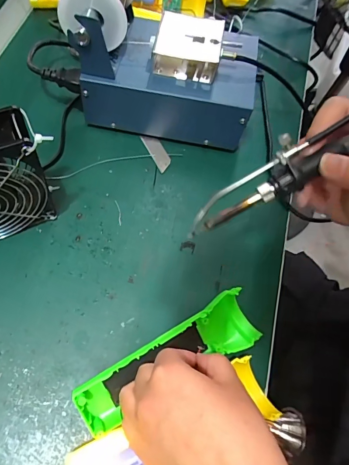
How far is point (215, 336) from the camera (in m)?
0.269
